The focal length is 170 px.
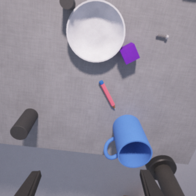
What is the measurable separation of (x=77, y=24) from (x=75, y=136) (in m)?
0.298

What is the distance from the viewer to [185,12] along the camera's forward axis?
1.241 ft

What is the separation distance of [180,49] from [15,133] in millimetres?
426

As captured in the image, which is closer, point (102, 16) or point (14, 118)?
point (102, 16)

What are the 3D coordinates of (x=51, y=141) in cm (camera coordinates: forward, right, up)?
(50.9, -13.7, -12.8)

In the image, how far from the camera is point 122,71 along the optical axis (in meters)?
0.429

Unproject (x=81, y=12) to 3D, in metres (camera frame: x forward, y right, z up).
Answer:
(0.360, -0.035, 0.177)

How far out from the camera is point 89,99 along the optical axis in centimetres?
45.7

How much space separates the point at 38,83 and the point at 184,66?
14.28 inches

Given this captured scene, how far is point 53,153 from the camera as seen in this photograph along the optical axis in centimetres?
149.4

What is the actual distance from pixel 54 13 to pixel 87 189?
1690 millimetres

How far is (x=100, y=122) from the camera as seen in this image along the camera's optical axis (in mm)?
487

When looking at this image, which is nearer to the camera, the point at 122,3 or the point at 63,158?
the point at 122,3

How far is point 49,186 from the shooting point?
1.654 meters

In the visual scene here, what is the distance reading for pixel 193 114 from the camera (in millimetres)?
483

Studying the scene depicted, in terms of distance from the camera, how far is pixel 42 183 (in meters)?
1.639

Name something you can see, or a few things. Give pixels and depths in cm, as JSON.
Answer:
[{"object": "pencil", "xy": [107, 93], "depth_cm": 44.1}, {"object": "bolt", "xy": [162, 36], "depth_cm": 39.0}, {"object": "bowl", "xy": [95, 30], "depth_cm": 38.5}, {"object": "cube", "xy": [129, 53], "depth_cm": 37.8}, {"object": "cylinder", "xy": [68, 4], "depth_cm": 32.9}, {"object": "mug", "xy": [125, 135], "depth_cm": 40.0}]

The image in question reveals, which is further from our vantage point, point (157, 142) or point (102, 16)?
point (157, 142)
